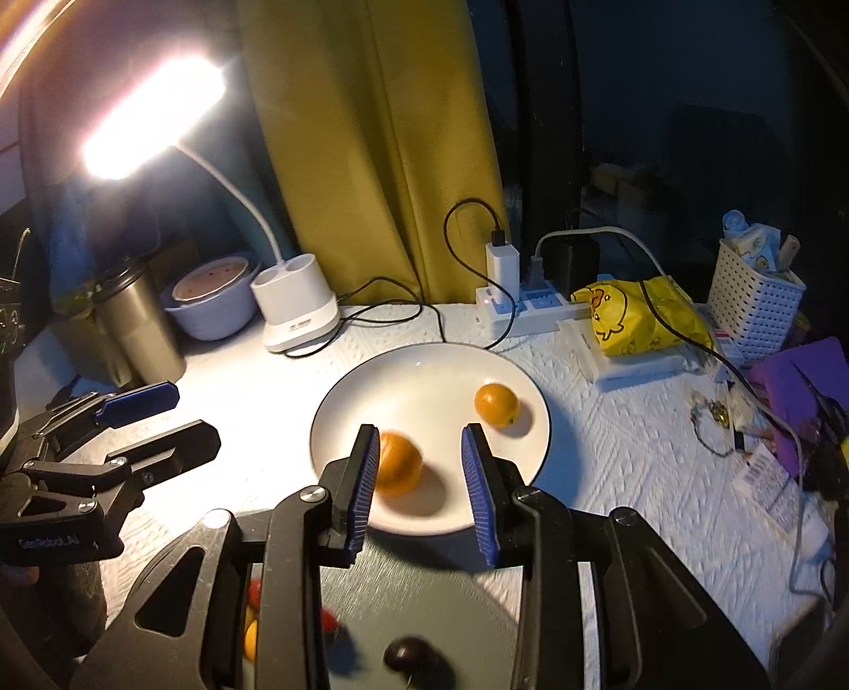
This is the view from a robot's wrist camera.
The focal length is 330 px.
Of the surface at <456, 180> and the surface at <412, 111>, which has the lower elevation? The surface at <456, 180> is lower.
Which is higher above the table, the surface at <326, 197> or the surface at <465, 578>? The surface at <326, 197> is higher.
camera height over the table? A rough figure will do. It's 210 mm up.
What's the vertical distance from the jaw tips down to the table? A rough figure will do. The drop is 103 mm.
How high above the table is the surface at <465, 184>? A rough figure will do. It's 151 mm up.
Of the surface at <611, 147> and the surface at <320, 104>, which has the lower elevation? The surface at <611, 147> is lower.
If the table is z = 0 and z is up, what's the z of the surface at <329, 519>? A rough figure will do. Its height is 133 mm.
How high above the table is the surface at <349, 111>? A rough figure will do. Its height is 243 mm.
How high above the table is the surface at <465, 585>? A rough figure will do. It's 0 mm up.
